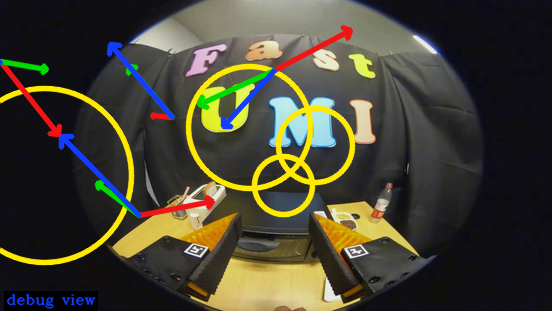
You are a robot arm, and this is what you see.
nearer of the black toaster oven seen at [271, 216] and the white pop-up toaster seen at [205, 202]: the black toaster oven
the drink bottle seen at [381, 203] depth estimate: 46.4 cm
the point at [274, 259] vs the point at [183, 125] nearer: the point at [274, 259]
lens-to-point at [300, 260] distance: 27.5 cm
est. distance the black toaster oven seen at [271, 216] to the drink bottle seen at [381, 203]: 50.2 cm
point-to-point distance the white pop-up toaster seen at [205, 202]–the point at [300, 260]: 36.0 cm
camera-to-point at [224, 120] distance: 66.1 cm
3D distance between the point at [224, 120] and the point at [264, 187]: 45.4 cm
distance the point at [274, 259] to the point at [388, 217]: 93.9 cm
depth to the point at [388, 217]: 68.9 cm
